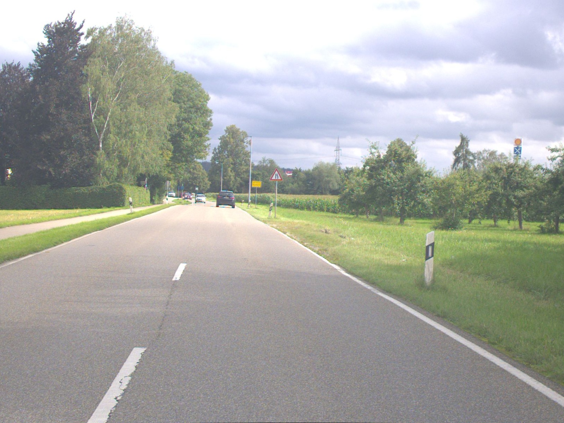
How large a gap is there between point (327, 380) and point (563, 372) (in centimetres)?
195

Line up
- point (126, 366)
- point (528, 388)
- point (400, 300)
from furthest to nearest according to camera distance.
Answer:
point (400, 300) → point (126, 366) → point (528, 388)

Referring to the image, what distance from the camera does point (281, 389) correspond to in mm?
9115

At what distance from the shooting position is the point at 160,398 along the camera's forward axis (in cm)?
882

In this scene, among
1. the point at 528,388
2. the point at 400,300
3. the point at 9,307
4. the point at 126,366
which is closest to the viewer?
the point at 528,388

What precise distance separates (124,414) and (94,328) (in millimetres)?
4908

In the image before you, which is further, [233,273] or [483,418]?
[233,273]

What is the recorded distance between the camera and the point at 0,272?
19921 millimetres

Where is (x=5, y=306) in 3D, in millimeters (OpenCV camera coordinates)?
(-3460, 1177, 15148)

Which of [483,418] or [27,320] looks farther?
[27,320]

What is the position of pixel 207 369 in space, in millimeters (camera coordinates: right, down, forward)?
(-619, 1309, 10045)

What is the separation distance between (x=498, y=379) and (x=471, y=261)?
1620 cm

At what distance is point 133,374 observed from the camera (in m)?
9.88

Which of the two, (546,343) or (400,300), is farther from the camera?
(400,300)

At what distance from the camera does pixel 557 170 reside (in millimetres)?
76536

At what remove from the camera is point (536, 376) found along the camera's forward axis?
9.93 metres

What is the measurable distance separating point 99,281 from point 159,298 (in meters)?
2.52

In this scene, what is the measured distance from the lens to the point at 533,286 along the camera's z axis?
20949 mm

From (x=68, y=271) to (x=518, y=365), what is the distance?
1134 cm

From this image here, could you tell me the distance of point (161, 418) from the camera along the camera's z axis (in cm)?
807

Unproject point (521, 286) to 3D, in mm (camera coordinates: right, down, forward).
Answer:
(4148, 1285, 20900)

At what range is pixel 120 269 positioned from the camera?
68.5 feet

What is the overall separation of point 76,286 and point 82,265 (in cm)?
400
